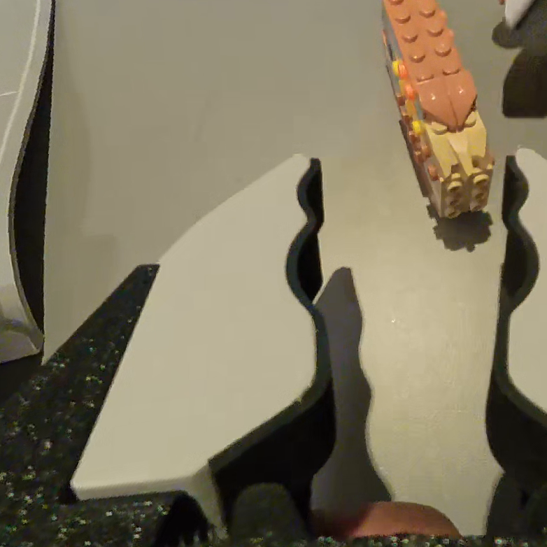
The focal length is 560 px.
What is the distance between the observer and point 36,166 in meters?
0.228

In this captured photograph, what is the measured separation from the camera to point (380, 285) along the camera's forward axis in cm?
17.9

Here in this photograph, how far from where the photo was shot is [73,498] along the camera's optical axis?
0.072m

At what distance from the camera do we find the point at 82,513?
2.76 inches

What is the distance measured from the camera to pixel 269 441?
0.073m

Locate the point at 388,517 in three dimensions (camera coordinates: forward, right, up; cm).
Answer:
(15.5, 3.3, -6.3)

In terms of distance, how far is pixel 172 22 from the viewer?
0.782 feet

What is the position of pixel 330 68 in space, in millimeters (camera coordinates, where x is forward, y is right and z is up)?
(212, 23, 81)

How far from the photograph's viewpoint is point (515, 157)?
0.109 meters

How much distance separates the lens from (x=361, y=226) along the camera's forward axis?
0.613ft

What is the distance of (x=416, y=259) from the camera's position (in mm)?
178

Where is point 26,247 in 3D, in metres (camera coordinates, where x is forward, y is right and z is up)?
(0.216, -0.077, 0.012)
